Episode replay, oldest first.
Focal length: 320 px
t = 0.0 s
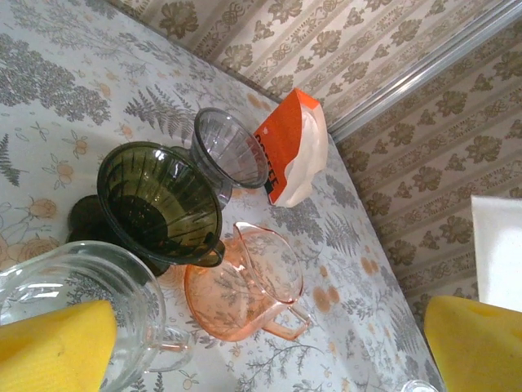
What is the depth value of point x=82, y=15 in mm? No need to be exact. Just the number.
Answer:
402
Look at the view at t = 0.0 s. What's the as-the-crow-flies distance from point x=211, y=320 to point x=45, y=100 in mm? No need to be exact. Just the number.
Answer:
269
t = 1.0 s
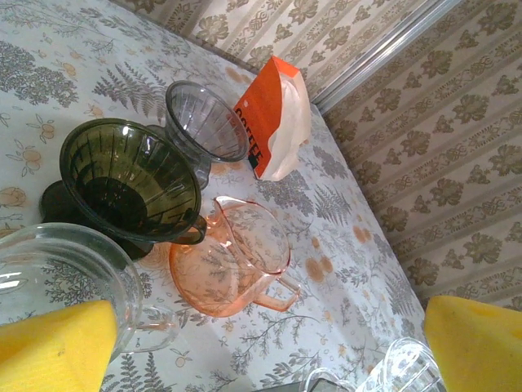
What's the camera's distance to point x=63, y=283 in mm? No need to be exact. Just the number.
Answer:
238
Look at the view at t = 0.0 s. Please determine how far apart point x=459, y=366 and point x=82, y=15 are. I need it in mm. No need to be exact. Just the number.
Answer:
507
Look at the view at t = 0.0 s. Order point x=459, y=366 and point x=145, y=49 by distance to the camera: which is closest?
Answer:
point x=459, y=366
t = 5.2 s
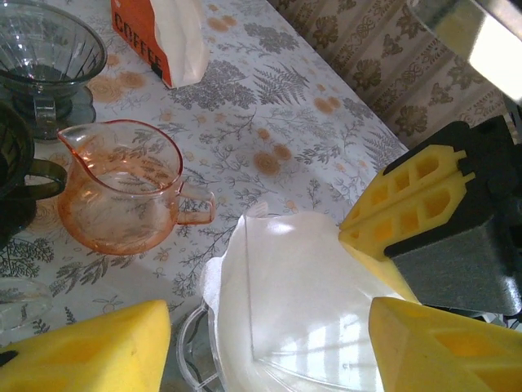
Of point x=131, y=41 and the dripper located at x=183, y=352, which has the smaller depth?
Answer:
dripper located at x=183, y=352
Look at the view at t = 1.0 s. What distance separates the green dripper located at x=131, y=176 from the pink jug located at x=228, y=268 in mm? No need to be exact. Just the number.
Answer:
150
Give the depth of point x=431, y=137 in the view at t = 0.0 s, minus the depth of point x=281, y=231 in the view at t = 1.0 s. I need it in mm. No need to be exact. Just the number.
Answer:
475
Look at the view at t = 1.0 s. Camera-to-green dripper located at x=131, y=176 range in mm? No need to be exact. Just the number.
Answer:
281
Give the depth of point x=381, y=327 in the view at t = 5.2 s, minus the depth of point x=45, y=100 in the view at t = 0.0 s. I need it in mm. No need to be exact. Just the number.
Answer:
-219
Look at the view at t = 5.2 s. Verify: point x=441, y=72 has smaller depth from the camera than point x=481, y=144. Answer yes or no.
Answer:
no
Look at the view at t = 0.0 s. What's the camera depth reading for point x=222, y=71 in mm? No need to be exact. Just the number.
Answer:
668
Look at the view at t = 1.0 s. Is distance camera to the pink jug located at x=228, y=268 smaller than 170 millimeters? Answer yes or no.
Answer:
no
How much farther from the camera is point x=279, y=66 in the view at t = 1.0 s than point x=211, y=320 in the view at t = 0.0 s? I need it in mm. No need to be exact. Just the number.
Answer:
135
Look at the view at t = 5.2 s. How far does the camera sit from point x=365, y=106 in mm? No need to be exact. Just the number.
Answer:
658
